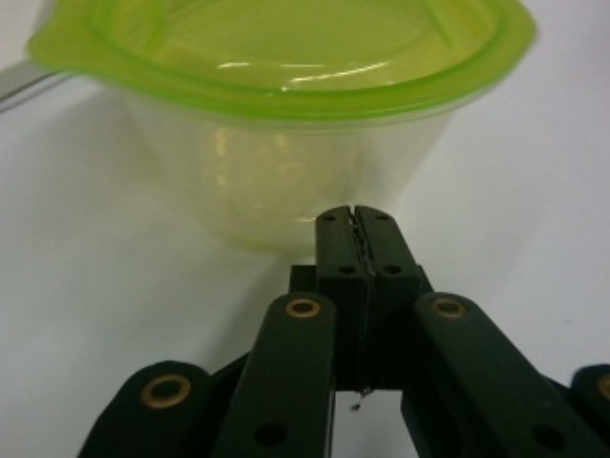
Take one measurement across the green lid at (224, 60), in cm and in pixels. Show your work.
Real span: about 19.6 cm
Edge pixels: (37, 60), (517, 60)
Span in pixels = 517 - 37 = 480 px
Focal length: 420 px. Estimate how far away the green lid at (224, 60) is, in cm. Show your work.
Depth = focal length * real span / span in pixels = 420 * 19.6 / 480 = 17.1 cm
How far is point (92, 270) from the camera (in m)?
0.123
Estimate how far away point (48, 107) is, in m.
0.156
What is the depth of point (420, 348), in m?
0.070
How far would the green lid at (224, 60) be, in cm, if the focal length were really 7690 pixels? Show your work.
Depth = focal length * real span / span in pixels = 7690 * 19.6 / 480 = 314.0 cm
